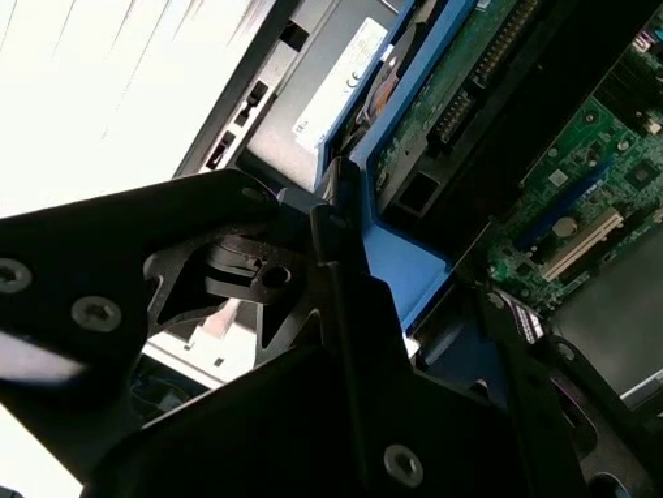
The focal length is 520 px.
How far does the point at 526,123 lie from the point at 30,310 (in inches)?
4.09

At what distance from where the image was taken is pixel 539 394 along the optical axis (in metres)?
0.094

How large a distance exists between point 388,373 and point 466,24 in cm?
9.9

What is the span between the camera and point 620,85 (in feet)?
1.258

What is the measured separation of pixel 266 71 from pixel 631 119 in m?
0.301

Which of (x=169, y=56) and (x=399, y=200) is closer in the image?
(x=399, y=200)

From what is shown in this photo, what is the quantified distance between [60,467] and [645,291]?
462 millimetres

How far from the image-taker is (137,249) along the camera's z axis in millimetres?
83

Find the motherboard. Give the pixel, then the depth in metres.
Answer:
(636, 161), 0.417 metres

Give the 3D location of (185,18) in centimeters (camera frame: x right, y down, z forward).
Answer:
(-11.8, -18.6, 41.8)

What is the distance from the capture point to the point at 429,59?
0.465 feet

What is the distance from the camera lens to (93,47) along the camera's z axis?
438 mm

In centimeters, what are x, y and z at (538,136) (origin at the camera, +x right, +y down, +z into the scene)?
(4.8, -2.6, 11.8)

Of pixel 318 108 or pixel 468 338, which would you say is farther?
pixel 318 108

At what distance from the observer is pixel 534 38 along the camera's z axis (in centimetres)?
10.9

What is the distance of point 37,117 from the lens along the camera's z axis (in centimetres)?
47.7

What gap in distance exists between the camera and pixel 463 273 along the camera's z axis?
0.136 m

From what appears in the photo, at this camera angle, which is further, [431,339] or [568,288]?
[568,288]
